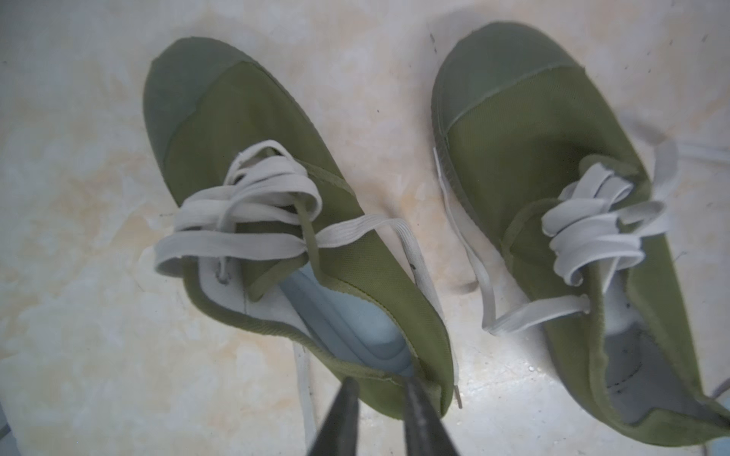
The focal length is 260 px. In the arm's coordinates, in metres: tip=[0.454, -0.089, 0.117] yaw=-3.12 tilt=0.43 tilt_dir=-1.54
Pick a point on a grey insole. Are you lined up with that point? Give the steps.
Grey insole: at (383, 350)
Spot straight below the gripper: (372, 320)
Gap right in the image ≈ 0.008 m
Gap up in the image ≈ -0.019 m
Image right, in the arm's axes = (cos(yaw), sin(yaw)) = (cos(-3.12), sin(-3.12)) = (-1.000, -0.022)
Image up, in the arm's axes = (-sin(yaw), cos(yaw)) = (0.022, -1.000)
Move = gap right × image right + gap up × image up = 0.008 × (-1.000, -0.022) + (-0.019) × (0.022, -1.000) = (-0.008, 0.019) m
New position = tip + move = (0.454, -0.089) + (-0.008, 0.019) = (0.446, -0.070) m
Length of the move = √((-0.008)² + 0.019²) = 0.021 m
Lined up (within 0.02 m)? 0.021 ≥ 0.02, so no
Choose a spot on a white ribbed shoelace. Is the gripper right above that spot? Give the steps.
White ribbed shoelace: at (262, 182)
Spot straight below the gripper: (372, 320)
Gap right in the image ≈ -0.045 m
Gap up in the image ≈ 0.072 m
Image right, in the arm's axes = (cos(yaw), sin(yaw)) = (cos(-3.12), sin(-3.12)) = (-1.000, -0.022)
Image up, in the arm's axes = (-sin(yaw), cos(yaw)) = (0.022, -1.000)
Move = gap right × image right + gap up × image up = -0.045 × (-1.000, -0.022) + 0.072 × (0.022, -1.000) = (0.047, -0.071) m
New position = tip + move = (0.454, -0.089) + (0.047, -0.071) = (0.501, -0.160) m
Length of the move = √(0.047² + (-0.071)²) = 0.085 m
Lined up (within 0.02 m)? 0.085 ≥ 0.02, so no
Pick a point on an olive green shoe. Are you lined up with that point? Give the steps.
Olive green shoe: at (546, 176)
Spot straight below the gripper: (372, 320)
Gap right in the image ≈ 0.100 m
Gap up in the image ≈ 0.080 m
Image right, in the arm's axes = (cos(yaw), sin(yaw)) = (cos(-3.12), sin(-3.12)) = (-1.000, -0.022)
Image up, in the arm's axes = (-sin(yaw), cos(yaw)) = (0.022, -1.000)
Move = gap right × image right + gap up × image up = 0.100 × (-1.000, -0.022) + 0.080 × (0.022, -1.000) = (-0.098, -0.082) m
New position = tip + move = (0.454, -0.089) + (-0.098, -0.082) = (0.356, -0.171) m
Length of the move = √((-0.098)² + (-0.082)²) = 0.128 m
Lined up (within 0.02 m)? 0.128 ≥ 0.02, so no
